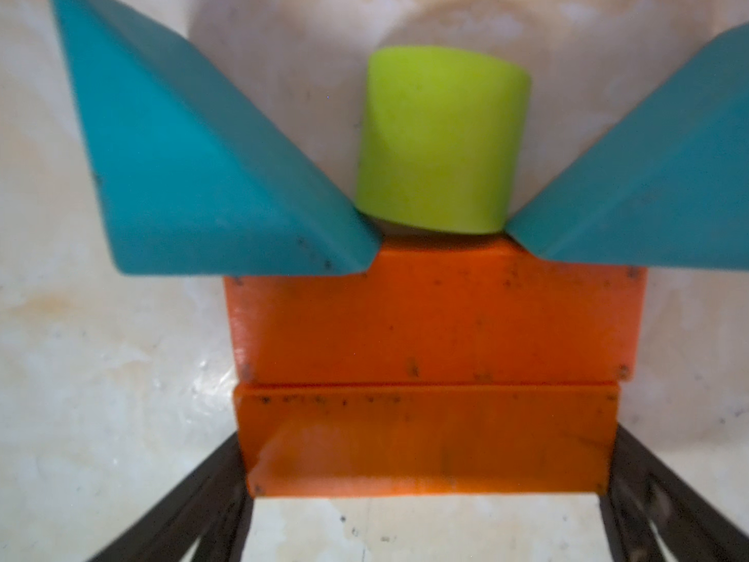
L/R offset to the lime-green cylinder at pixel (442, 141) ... 0.4 centimeters right
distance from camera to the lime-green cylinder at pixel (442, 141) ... 6.4 centimeters
